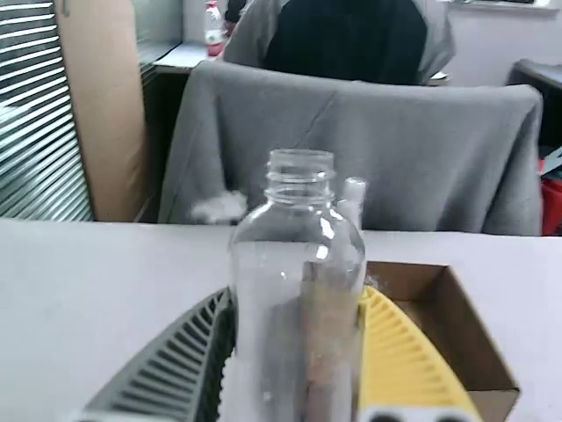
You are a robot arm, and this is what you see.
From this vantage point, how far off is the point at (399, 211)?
0.543 metres
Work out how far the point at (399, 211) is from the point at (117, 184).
0.770 metres
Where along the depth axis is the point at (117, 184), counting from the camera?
1.032 metres
